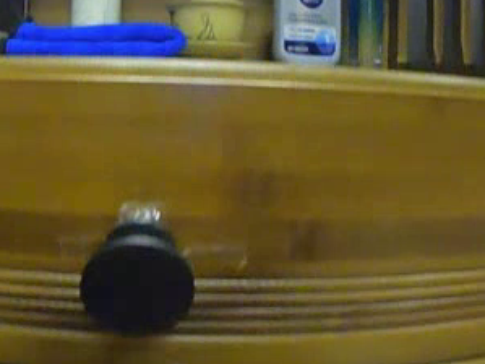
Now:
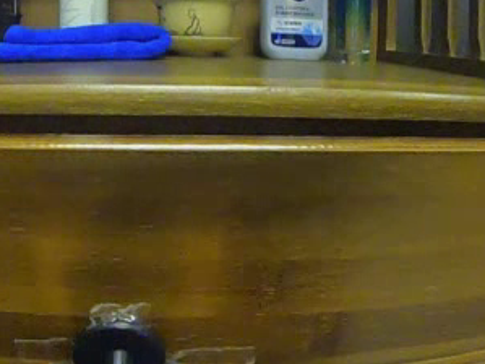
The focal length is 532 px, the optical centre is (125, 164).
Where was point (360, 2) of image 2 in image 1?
[373, 13]
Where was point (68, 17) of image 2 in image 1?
[81, 18]
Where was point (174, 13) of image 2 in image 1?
[187, 18]
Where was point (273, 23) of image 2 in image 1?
[286, 30]
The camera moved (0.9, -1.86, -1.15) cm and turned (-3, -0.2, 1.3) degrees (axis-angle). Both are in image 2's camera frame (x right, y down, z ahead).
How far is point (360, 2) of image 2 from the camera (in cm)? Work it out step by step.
Same point in image 1: (373, 13)
Lens distortion: too large to triangulate
Depth ~ 43.4 cm
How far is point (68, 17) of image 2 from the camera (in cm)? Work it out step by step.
Same point in image 1: (81, 18)
Lens distortion: too large to triangulate
Depth ~ 43.2 cm
